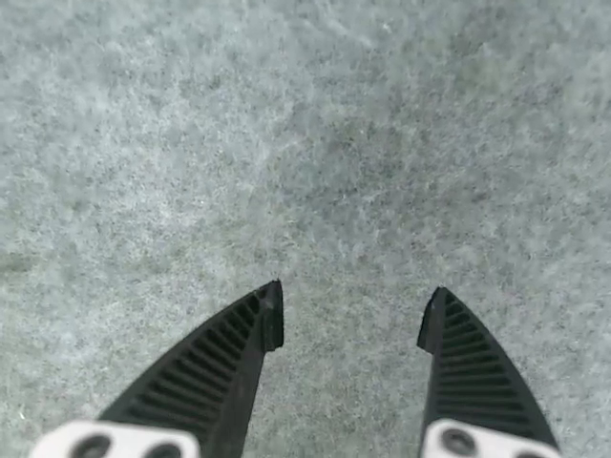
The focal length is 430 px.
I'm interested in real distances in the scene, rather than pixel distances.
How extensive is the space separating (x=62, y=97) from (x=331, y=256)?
11.3cm

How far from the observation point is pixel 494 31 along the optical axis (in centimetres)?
15.0

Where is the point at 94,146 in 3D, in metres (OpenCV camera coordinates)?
(-0.076, -0.029, 0.159)

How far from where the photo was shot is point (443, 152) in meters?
0.157

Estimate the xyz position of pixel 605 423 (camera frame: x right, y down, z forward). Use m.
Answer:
(0.124, 0.081, 0.175)

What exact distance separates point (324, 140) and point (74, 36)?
9.4 centimetres

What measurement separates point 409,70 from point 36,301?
6.50 inches

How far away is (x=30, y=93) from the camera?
0.511 feet

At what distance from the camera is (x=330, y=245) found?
16.3 centimetres

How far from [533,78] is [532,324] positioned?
92 mm

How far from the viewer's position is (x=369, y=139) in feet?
0.514

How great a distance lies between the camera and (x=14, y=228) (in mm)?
165

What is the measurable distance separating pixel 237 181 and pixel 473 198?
0.286 ft

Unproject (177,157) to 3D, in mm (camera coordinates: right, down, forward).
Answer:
(-46, -25, 159)

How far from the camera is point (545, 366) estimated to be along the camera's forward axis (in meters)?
0.171

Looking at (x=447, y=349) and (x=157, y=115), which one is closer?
(x=447, y=349)

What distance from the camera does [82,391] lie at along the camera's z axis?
0.176 m

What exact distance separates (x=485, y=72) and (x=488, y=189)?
0.041 meters

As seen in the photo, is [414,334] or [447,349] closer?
[447,349]

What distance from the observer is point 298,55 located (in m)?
0.152
